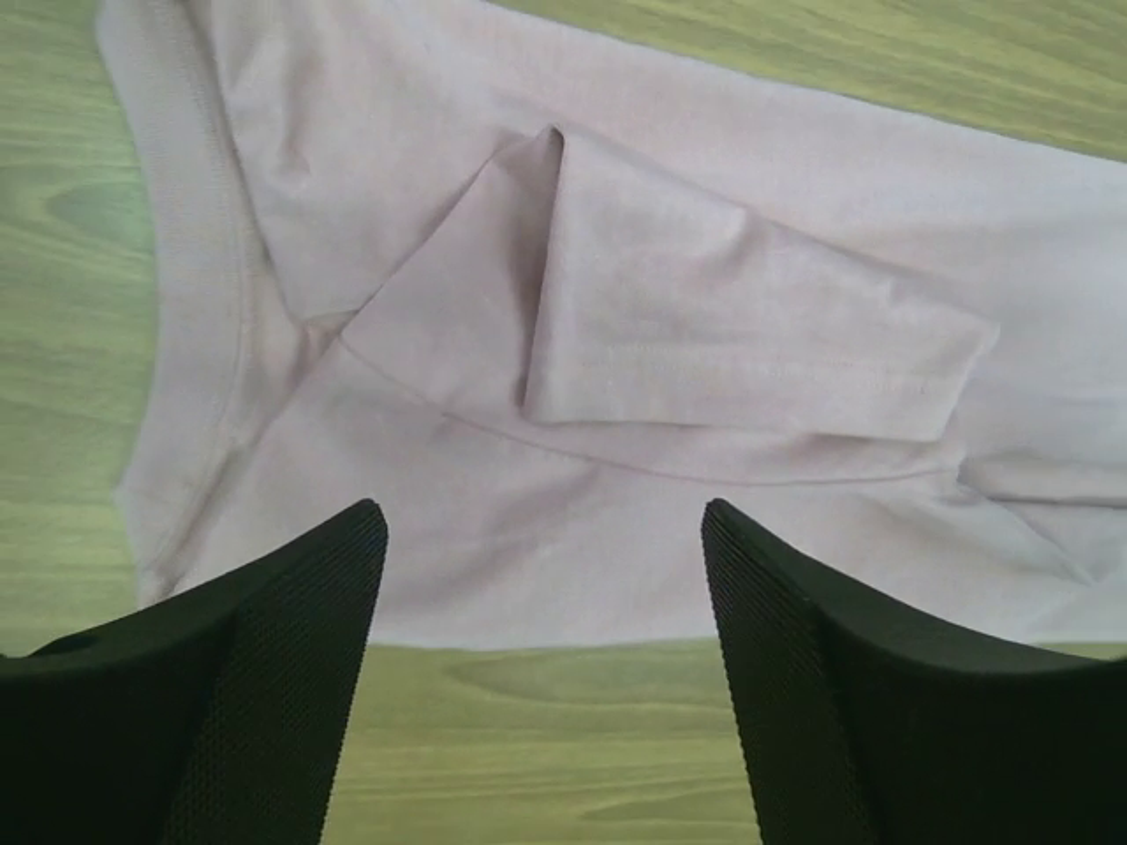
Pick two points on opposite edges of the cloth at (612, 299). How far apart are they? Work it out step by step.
Actual size: about 21.5 cm
Edge pixels: (612, 41), (612, 641)
Apparent size = 641 - 41 = 600 px
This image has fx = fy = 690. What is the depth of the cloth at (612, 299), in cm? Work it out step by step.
Depth = focal length * actual size / apparent size = 690 * 21.5 / 600 = 24.7 cm
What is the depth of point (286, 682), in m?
0.098
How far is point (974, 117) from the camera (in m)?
0.259
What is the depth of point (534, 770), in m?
0.280
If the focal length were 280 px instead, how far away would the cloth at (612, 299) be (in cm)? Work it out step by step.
Depth = focal length * actual size / apparent size = 280 * 21.5 / 600 = 10.0 cm
